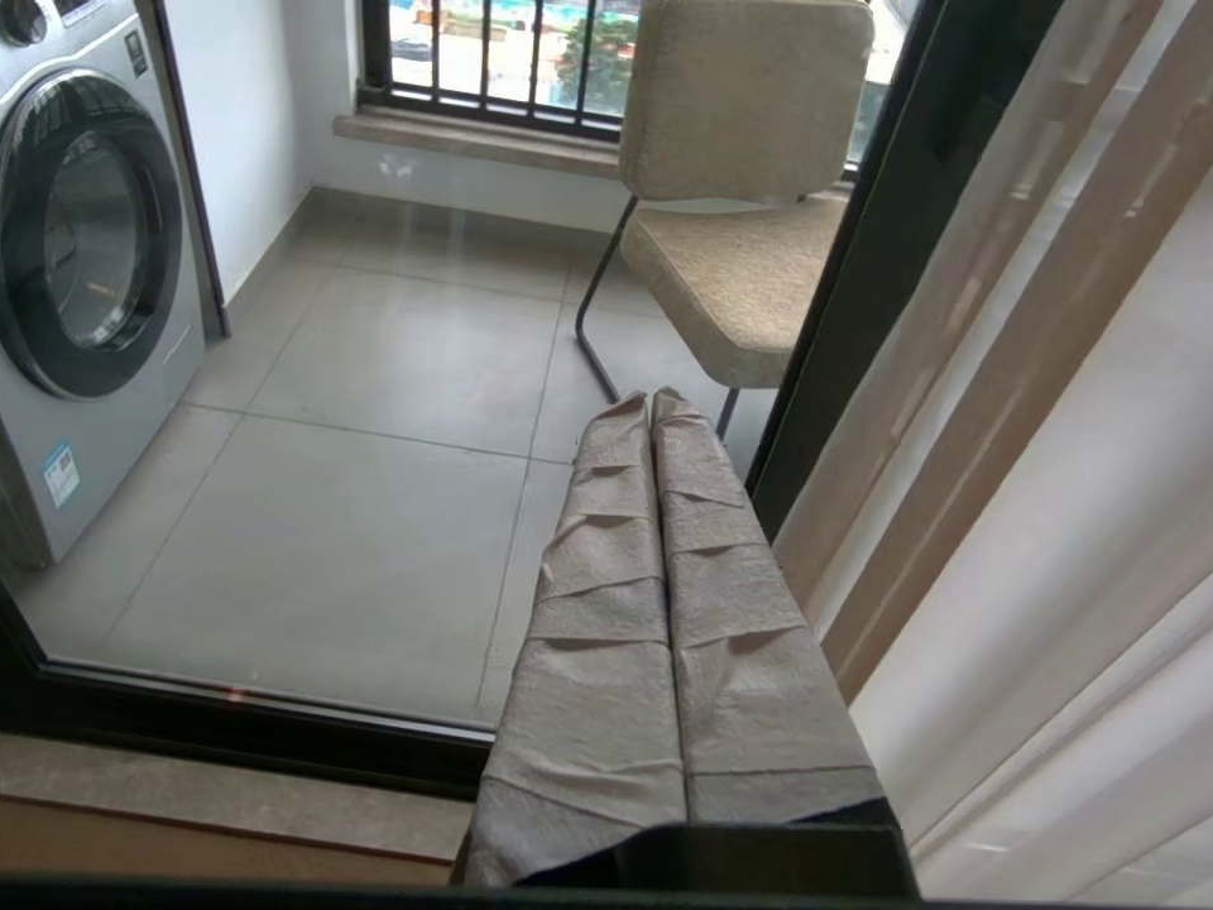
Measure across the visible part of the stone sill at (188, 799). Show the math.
True span ≈ 8.0 cm
Endpoints: (185, 825), (194, 762)
Apparent span = sqrt((194 - 185)^2 + (825 - 762)^2) = 64 px
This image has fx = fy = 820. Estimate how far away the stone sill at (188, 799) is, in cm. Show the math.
Depth = focal length * true span / apparent span = 820 * 8.0 / 64 = 102.5 cm
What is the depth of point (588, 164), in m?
2.005
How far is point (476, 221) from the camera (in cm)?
213.9
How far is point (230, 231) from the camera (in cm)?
170.8
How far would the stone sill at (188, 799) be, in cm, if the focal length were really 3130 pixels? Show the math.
Depth = focal length * true span / apparent span = 3130 * 8.0 / 64 = 391.2 cm
